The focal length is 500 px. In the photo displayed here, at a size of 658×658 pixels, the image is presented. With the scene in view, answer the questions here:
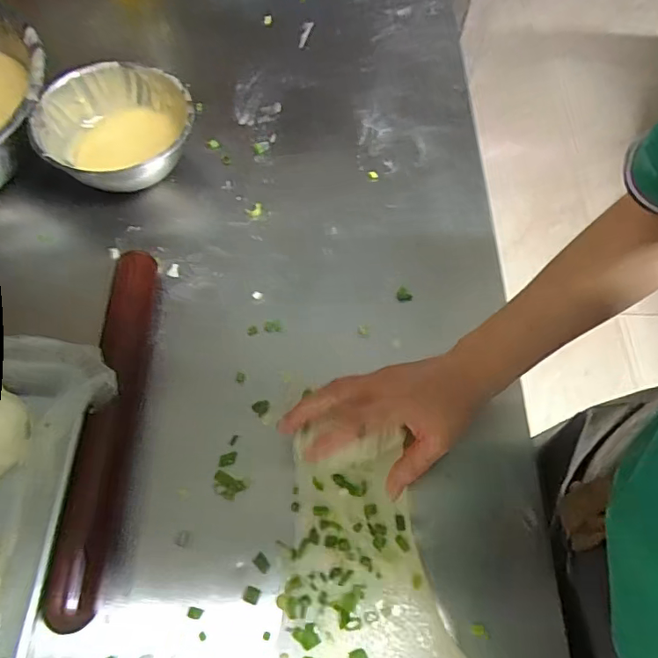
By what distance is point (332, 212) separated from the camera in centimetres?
57.1

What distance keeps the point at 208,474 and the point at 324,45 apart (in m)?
0.598

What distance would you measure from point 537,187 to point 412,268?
4.305 feet

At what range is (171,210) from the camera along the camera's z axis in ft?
1.889

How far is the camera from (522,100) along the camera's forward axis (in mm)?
1707

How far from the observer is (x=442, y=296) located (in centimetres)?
51.5

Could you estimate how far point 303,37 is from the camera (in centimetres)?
70.6

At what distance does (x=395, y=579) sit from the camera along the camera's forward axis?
1.309 feet

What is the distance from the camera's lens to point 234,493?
1.399 feet

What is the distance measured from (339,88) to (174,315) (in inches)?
15.01

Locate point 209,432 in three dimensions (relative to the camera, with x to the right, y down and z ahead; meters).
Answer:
(-0.108, 0.093, 0.451)

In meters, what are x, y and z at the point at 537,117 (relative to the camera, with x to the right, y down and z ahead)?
(0.712, -0.721, 1.701)

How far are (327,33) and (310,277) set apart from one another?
1.360 feet

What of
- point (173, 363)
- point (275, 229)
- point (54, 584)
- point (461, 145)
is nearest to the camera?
point (54, 584)

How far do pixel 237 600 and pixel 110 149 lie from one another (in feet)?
1.658

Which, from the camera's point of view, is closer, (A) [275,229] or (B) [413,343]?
(B) [413,343]

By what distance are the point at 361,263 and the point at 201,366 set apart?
20.2 centimetres

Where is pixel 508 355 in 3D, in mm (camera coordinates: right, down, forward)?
(136, 20, 379)

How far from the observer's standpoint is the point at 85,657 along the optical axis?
14.52 inches

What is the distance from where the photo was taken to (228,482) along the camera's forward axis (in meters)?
0.431

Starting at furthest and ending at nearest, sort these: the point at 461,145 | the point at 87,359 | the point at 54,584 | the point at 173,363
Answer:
the point at 461,145
the point at 173,363
the point at 87,359
the point at 54,584

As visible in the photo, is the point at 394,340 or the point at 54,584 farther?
the point at 394,340

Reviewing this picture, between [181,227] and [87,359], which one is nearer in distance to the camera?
[87,359]
